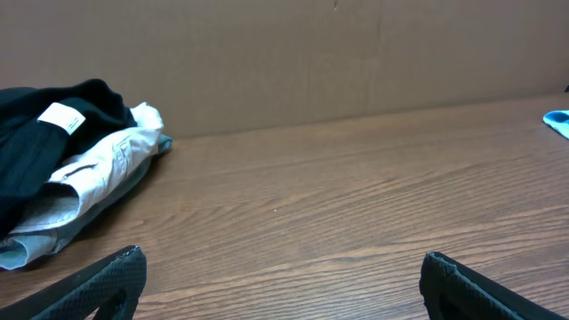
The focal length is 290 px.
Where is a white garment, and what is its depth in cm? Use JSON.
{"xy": [93, 172], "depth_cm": 30.8}
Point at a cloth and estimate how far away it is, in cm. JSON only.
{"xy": [27, 245], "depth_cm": 28.0}
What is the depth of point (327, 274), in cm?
29.9
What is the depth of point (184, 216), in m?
0.386
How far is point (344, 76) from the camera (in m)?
0.619
